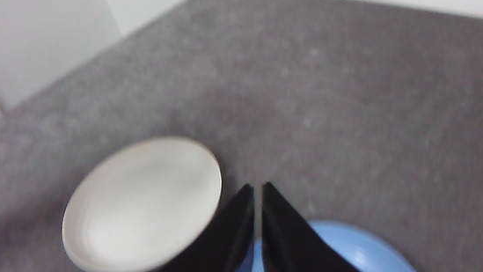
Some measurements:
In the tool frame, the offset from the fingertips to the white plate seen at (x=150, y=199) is 137 mm left, 231 mm down and 328 mm forward.
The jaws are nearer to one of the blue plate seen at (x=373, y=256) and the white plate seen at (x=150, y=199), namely the blue plate.
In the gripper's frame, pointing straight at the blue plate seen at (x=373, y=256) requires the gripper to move down.
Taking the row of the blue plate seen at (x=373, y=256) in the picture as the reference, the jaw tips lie above it.
